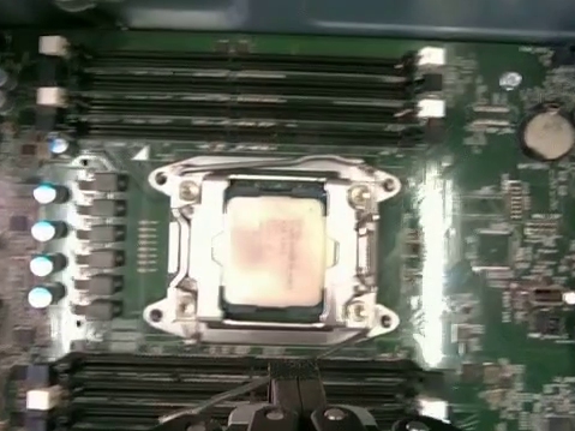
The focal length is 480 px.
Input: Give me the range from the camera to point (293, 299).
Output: ~19.0 cm.
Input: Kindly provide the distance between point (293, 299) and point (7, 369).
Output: ~12.0 cm.
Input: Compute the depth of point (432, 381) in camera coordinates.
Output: ~18.4 cm.
